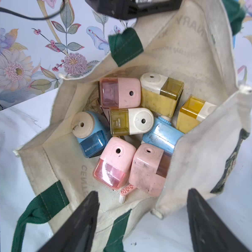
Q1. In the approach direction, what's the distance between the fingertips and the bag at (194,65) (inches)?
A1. 7.3 inches

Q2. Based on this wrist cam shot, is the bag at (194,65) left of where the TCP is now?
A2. no

